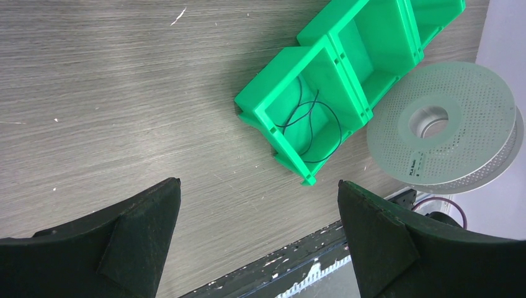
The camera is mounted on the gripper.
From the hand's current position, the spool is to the right.
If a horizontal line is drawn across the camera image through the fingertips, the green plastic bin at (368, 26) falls above it.
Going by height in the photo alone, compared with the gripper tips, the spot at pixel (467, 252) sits lower.
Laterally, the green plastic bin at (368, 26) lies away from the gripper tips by 16 centimetres to the right.
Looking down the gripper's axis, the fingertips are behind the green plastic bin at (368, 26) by 31 centimetres.
